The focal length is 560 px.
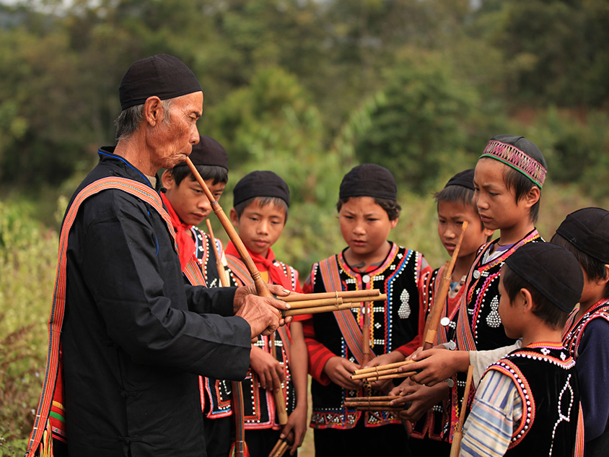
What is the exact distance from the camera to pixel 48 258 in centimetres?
582

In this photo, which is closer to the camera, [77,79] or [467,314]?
[467,314]

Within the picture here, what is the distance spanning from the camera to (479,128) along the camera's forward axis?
885 inches

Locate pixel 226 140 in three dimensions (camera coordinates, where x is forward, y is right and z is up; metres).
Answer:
(19.13, -2.67, 3.00)

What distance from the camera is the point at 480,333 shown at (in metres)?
2.48

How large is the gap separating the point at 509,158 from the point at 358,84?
26.9 m

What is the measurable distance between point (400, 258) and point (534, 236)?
2.52ft

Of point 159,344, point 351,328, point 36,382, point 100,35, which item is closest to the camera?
point 159,344

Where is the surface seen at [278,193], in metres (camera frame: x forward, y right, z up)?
(3.10, -0.15, 0.19)

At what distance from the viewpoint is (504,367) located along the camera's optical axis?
76.8 inches

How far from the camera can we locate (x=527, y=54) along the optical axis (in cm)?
2742

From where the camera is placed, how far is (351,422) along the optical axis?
2977mm

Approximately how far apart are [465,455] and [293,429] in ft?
3.72

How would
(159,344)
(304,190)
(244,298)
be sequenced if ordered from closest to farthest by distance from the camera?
(159,344), (244,298), (304,190)

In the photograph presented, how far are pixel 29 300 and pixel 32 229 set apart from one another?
1988 millimetres

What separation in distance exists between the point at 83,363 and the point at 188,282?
0.83 meters

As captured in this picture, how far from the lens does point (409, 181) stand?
53.8 feet

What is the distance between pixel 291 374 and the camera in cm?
304

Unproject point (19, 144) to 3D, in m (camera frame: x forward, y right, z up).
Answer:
(28.17, -14.42, 4.23)

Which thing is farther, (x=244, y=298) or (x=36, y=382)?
(x=36, y=382)

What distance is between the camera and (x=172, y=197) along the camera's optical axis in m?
2.94

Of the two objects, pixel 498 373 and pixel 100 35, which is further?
pixel 100 35

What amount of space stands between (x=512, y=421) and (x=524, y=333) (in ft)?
1.06
